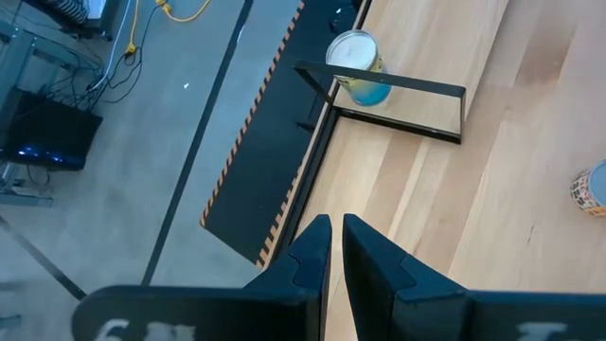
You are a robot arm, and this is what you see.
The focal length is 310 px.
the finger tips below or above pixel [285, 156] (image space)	below
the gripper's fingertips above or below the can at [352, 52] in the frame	below
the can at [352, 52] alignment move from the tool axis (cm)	right by 4.9, up by 6.8
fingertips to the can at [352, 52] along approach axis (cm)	33.0
